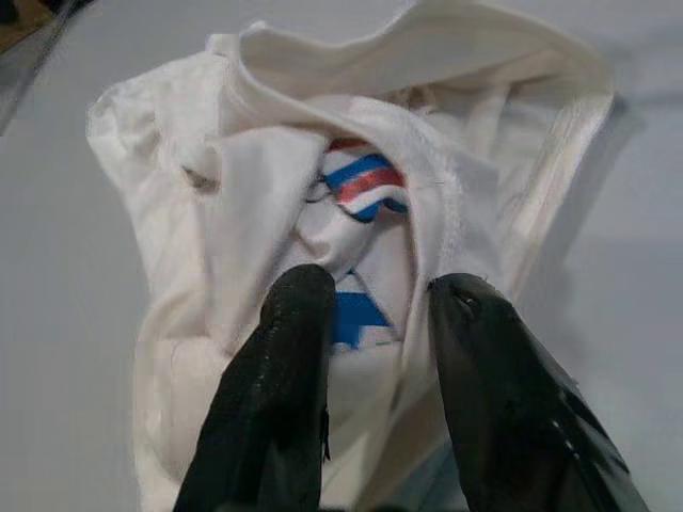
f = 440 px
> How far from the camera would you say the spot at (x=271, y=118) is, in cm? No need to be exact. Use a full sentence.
From where the picture was taken, the spot at (x=271, y=118) is about 13 centimetres away.
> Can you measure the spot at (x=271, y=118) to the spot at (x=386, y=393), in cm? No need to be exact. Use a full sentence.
The estimated distance from the spot at (x=386, y=393) to the spot at (x=271, y=118) is 8 centimetres.
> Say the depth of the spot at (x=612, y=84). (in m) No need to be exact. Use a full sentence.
The distance between the lens and the spot at (x=612, y=84) is 0.16 metres.
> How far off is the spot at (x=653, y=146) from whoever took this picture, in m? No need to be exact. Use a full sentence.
The spot at (x=653, y=146) lies at roughly 0.15 metres from the camera.
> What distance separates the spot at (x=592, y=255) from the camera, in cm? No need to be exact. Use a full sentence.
The estimated depth of the spot at (x=592, y=255) from the camera is 15 centimetres.
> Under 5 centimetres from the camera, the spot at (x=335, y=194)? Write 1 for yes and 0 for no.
0
